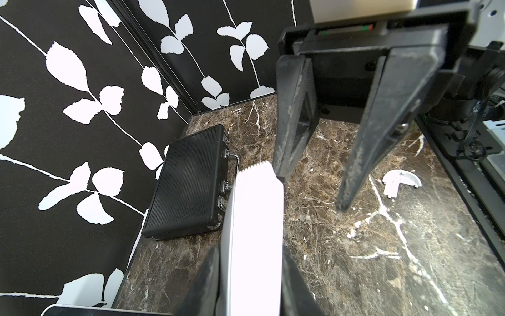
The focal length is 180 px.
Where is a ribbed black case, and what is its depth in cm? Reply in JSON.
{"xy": [186, 210], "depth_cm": 42.1}
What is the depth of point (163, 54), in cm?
68.3
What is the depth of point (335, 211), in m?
0.354
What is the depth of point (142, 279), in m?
0.433
